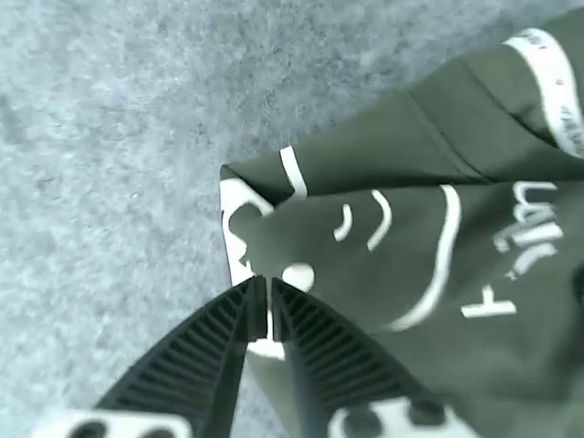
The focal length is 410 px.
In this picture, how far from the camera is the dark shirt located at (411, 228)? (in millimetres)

Approx. 145 mm.

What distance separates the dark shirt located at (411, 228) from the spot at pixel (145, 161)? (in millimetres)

Approx. 106 mm.

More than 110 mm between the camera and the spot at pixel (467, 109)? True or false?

True.

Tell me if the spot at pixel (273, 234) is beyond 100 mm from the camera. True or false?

True.

